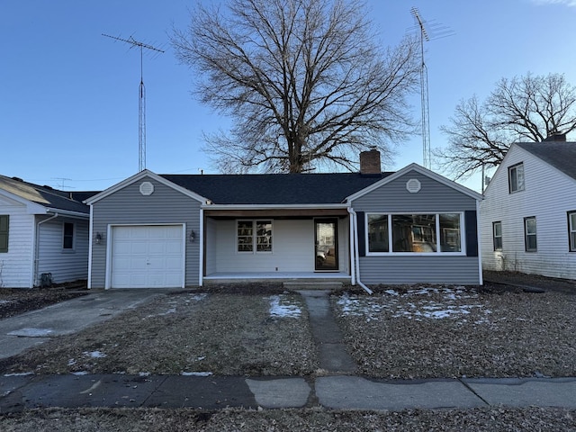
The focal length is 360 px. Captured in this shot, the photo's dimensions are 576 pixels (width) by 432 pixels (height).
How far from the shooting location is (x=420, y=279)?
1128 centimetres

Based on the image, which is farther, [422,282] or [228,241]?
[228,241]

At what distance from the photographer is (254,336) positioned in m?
5.97

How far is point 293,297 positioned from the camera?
956 cm

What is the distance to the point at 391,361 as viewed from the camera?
4.73 meters

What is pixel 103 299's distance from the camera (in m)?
9.71

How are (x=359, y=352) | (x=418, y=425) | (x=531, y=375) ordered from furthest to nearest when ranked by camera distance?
(x=359, y=352) → (x=531, y=375) → (x=418, y=425)

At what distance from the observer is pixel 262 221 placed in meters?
13.6

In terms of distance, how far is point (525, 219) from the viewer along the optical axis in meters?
15.3

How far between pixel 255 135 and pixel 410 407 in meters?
21.6

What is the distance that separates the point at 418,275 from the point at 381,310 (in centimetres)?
410

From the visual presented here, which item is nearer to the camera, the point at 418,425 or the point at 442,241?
the point at 418,425

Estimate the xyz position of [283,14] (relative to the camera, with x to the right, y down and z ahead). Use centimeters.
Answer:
(-31, -1246, 2217)

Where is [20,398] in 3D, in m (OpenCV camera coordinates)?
(-2.80, 1.90, 3.74)

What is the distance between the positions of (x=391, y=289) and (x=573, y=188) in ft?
25.2

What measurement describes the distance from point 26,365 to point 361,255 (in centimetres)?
885

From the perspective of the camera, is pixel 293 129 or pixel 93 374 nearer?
pixel 93 374

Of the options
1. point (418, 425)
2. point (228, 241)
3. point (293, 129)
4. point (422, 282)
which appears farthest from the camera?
point (293, 129)

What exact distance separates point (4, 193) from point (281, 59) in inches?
661

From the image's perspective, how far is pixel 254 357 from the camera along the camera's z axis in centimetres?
495

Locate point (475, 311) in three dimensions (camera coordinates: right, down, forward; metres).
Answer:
(3.98, 2.03, 7.59)

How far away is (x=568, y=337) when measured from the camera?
18.6 ft

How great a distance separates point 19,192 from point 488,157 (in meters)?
28.3
